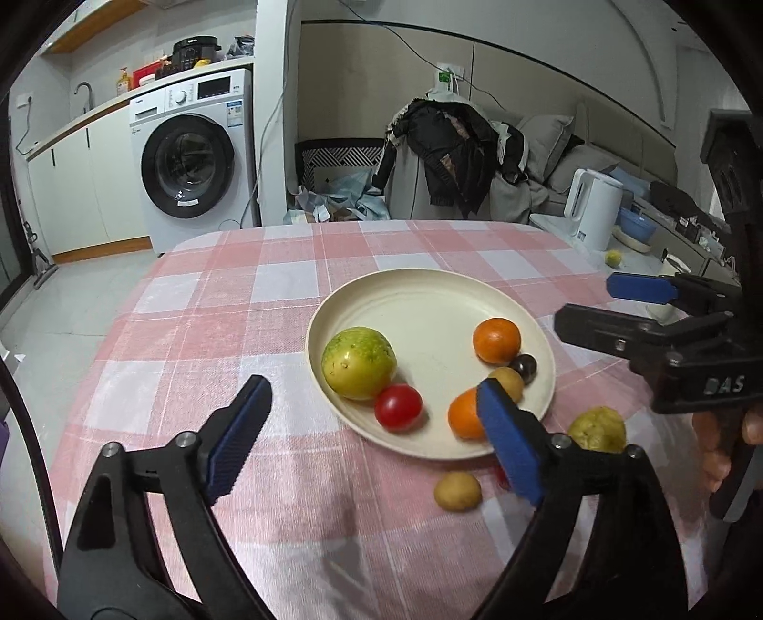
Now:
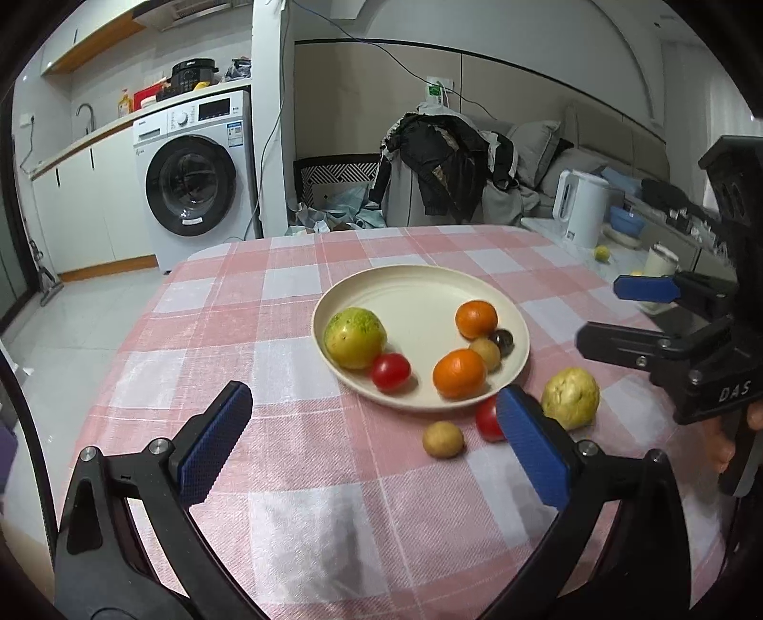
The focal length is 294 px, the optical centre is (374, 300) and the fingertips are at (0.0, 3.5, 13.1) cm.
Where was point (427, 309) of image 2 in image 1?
[441, 324]
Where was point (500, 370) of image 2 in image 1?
[521, 403]
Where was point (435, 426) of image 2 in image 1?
[450, 478]
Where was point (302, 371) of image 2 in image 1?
[294, 397]
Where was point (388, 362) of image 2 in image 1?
[397, 397]
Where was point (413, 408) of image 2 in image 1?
[425, 457]
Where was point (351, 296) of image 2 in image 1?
[354, 303]
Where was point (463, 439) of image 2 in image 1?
[480, 492]
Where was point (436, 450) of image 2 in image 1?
[449, 504]
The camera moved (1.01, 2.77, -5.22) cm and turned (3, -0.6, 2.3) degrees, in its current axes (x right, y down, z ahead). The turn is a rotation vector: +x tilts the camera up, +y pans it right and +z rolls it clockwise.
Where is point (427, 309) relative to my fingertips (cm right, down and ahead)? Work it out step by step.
In image 1: (441, 324)
Lens distortion: small
Corrected for the turn = (441, 324) rotated by (-3, 0.6, -2.3) degrees = (446, 337)
Shift in y = 337 − 309 = 28 px
Pixels from centre = 337 − 300 = 37 px
Depth = (focal length × move down − pixels from centre × move ahead) ÷ shift = (294 × 2.77 − 37 × (-5.22)) ÷ 28 = (814.38 − (-193.14)) ÷ 28 = 1007.52 ÷ 28 = 36.0 cm
Right of the camera = (x − centre x) × depth ÷ focal length = (427 − 374) × 36.0 ÷ 294 = 6.5 cm
Down from the camera = (y − centre y) × depth ÷ focal length = (309 − 300) × 36.0 ÷ 294 = 1.1 cm
Offset = (right, down, depth) − fingertips = (6.5, 1.1, 36.0) − (0.0, 3.5, 13.1) = (6.5, -2.4, 22.9) cm
Between the fingers? no
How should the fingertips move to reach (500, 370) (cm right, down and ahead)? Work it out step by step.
In image 1: (521, 403)
Lens distortion: too large to triangulate
Estimated depth ≈ 27.7 cm
Right of the camera ≈ 12.9 cm
Down from the camera ≈ 7.3 cm
Offset = (right, down, depth) − fingertips = (12.9, 7.3, 27.7) − (0.0, 3.5, 13.1) = (12.9, 3.8, 14.6) cm
Between the fingers? no
